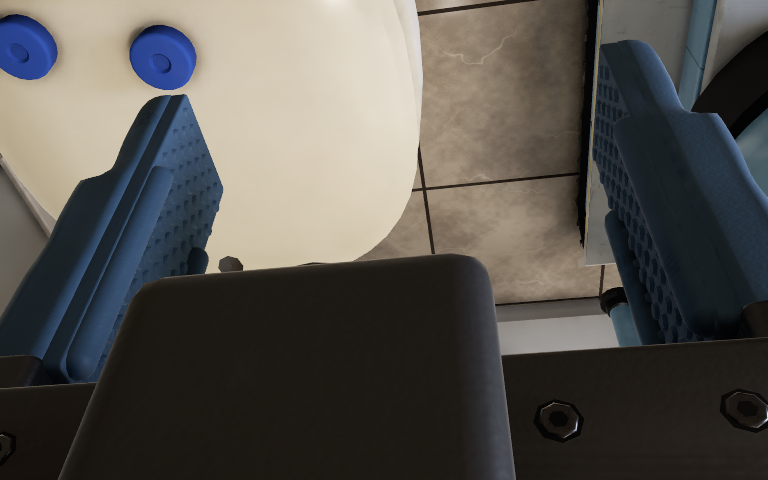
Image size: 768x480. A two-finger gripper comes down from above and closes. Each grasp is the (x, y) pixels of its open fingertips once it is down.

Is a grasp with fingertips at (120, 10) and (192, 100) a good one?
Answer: Yes

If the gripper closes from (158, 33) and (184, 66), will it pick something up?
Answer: No

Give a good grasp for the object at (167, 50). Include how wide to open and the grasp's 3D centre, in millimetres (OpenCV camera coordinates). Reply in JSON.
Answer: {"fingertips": [[121, 28], [207, 77]], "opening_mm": 67, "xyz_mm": [-160, -136, 499]}

